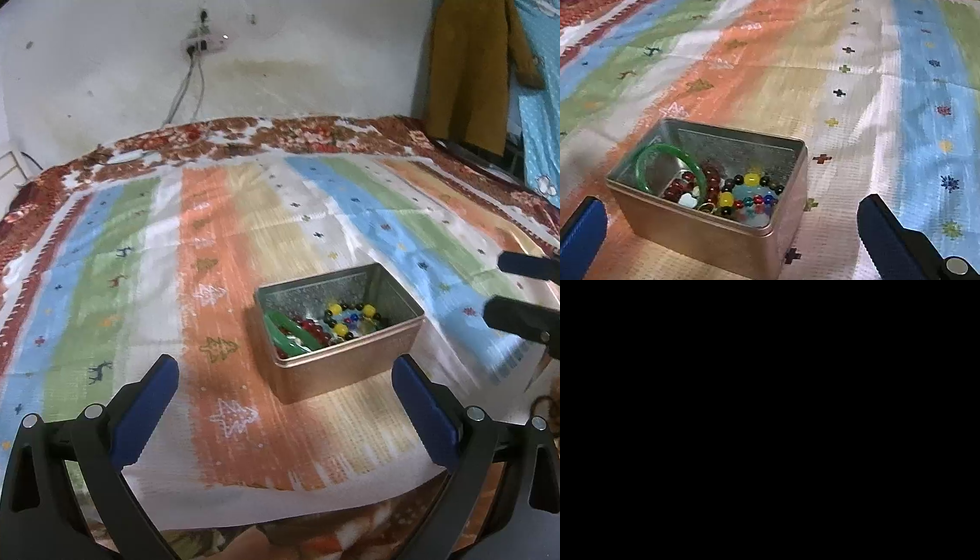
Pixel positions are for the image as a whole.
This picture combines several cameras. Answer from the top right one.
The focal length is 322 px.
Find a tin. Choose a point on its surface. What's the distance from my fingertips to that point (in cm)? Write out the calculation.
Where the fingertips would meet: pixel (739, 203), depth ≈ 12.9 cm
Tin: pixel (717, 242), depth ≈ 21.0 cm
Ahead = object depth − fingertip depth = 21.0 − 12.9 = 8.1 cm
Right of the fingertips ≈ -1.5 cm
Down from the fingertips ≈ 5.2 cm
Total distance = √(ahead² + right² + down²) = √(8.1² + (-1.5)² + 5.2²) = 9.7 cm
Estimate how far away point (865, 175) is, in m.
0.29
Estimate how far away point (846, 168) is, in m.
0.30
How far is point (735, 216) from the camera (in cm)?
26.5
